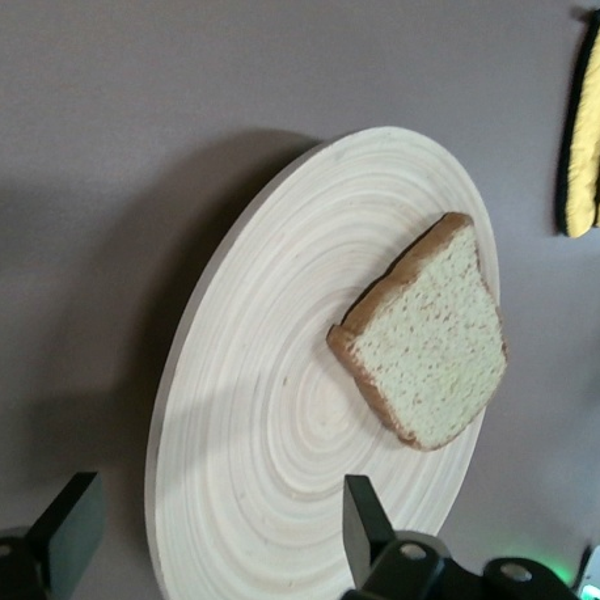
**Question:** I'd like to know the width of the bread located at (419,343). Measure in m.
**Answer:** To grasp the bread located at (419,343), the gripper must open about 0.110 meters.

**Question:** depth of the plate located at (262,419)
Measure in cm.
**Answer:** Relative to the camera, the plate located at (262,419) sits at a depth of 26.9 centimeters.

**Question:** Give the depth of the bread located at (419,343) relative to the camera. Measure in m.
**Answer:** From the lens, the bread located at (419,343) is about 0.317 meters away.

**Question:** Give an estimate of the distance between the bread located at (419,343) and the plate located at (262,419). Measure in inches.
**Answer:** The actual distance between the bread located at (419,343) and the plate located at (262,419) is close to 4.6 inches.

